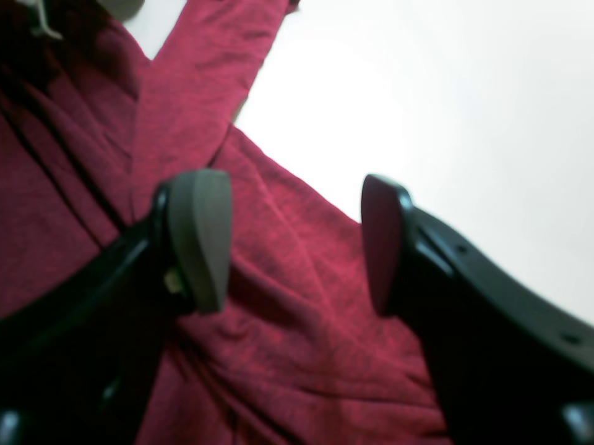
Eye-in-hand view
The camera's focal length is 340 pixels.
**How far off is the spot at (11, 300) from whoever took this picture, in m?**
0.179 meters

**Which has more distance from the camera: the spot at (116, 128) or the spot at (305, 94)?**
The spot at (305, 94)

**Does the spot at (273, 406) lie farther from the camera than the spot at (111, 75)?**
No

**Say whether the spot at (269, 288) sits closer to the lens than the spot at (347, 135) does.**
Yes

